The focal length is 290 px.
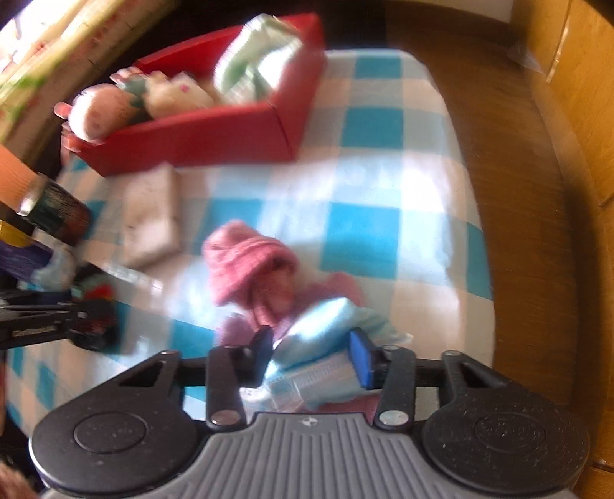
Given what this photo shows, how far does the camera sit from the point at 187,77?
0.248m

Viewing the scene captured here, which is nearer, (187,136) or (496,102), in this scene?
(187,136)

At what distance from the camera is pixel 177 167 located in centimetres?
27.0

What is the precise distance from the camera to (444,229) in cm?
19.3

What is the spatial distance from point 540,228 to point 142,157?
2.181 feet

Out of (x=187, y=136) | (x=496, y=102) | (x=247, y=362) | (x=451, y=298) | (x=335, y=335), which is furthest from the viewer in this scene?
(x=496, y=102)

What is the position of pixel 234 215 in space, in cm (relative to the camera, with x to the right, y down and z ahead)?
(-6.3, -4.4, 23.4)

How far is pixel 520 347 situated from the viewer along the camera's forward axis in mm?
374

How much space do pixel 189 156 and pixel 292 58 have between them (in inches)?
5.26

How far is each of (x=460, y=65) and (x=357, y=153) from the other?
762mm

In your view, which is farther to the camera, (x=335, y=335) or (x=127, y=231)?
(x=127, y=231)

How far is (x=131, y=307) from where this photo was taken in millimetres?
227

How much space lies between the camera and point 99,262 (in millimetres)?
254

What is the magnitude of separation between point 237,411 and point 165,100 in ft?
0.903

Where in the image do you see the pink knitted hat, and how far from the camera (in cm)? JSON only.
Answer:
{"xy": [245, 261], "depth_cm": 15.8}

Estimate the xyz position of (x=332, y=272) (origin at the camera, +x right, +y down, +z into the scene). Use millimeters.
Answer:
(16, 4, 200)

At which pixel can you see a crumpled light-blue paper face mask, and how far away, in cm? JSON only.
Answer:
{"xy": [318, 357], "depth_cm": 13.2}

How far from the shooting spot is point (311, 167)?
23.4 centimetres

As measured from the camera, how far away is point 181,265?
22.9cm
